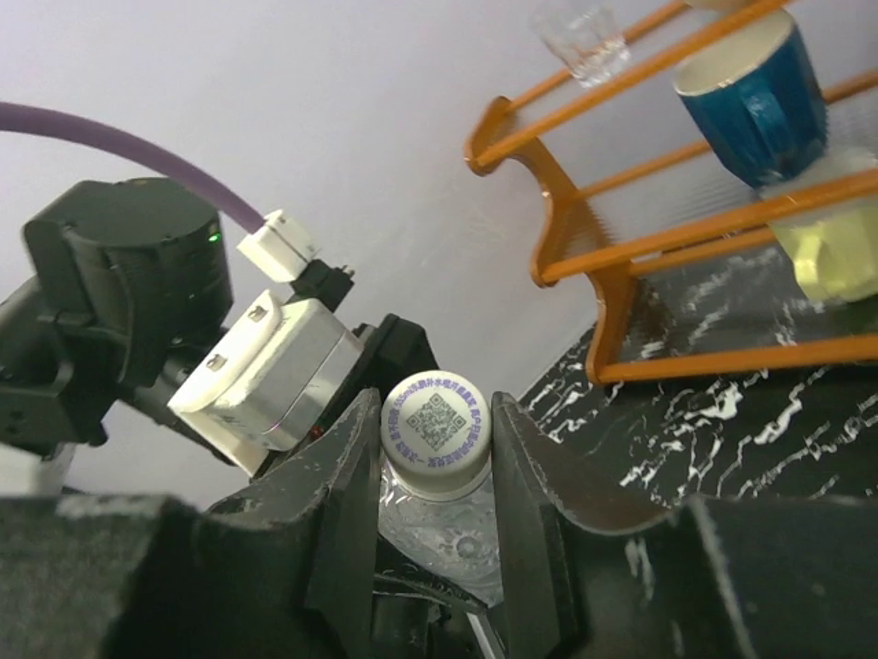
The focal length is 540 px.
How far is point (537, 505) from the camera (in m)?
0.08
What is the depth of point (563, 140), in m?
0.67
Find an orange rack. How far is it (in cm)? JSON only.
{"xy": [574, 246], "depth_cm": 59.5}
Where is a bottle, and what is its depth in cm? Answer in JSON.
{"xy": [436, 518], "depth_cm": 14.7}
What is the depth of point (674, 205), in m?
0.51
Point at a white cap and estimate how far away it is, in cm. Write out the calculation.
Pixel: (434, 415)
Edge pixels: (436, 371), (436, 500)
Size in pixels = 500 - 371 = 129 px
Actual size ≈ 3.2 cm
Distance from the camera = focal length · actual size / size in pixels = 540 · 3.2 / 129 = 13.4 cm
